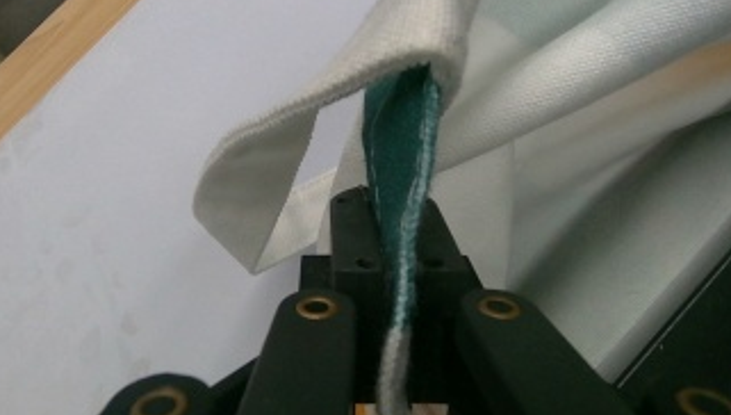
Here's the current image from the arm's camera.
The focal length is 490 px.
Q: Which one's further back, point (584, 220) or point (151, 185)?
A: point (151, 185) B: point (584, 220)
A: A: point (151, 185)
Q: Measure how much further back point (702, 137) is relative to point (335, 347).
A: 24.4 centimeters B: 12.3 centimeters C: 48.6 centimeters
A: B: 12.3 centimeters
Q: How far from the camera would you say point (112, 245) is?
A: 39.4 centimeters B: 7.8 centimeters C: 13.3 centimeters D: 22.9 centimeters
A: D: 22.9 centimeters
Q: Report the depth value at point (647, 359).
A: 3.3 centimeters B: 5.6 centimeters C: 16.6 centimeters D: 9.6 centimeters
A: C: 16.6 centimeters
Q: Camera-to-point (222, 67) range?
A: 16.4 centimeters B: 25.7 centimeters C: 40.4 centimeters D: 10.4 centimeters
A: B: 25.7 centimeters
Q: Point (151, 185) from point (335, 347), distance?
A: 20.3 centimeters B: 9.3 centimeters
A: A: 20.3 centimeters
